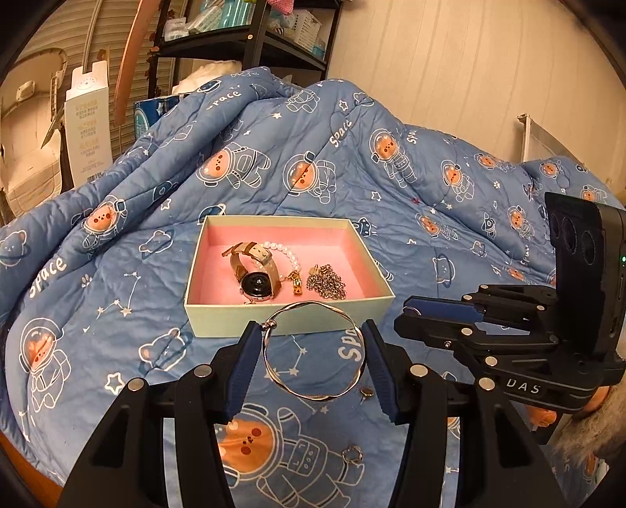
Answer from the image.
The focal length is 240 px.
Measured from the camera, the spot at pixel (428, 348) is 25.0 cm away.
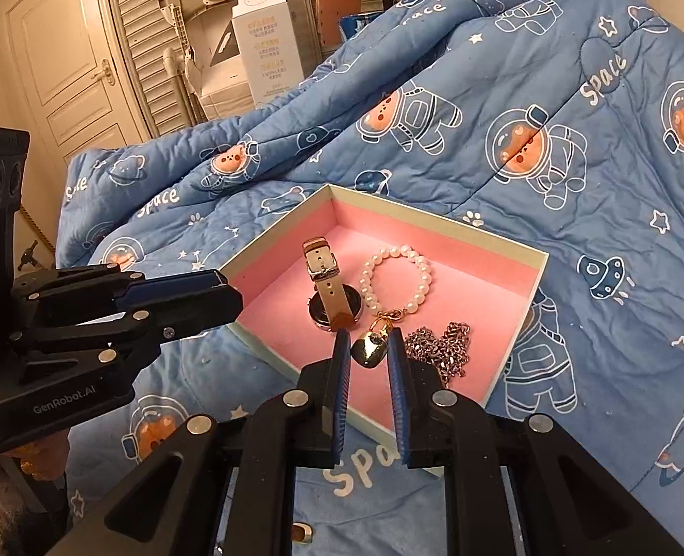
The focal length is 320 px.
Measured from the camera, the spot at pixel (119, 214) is 35.4 cm away.
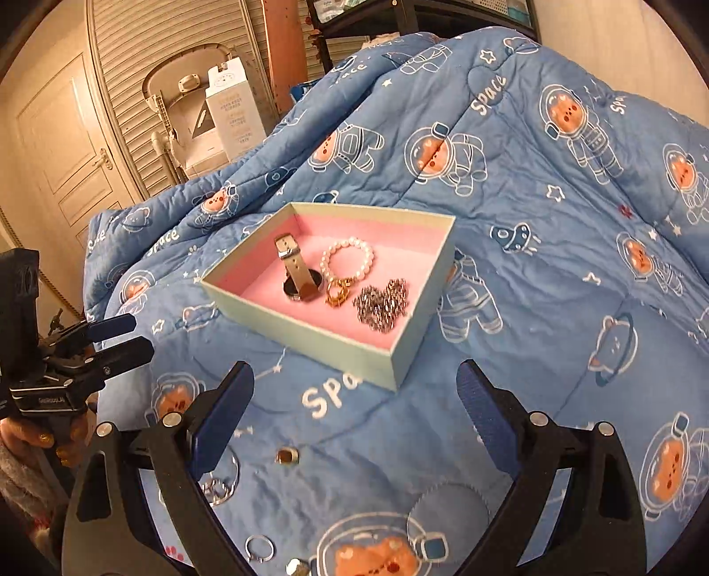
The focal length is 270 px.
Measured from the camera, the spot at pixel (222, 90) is 47.0 cm away.
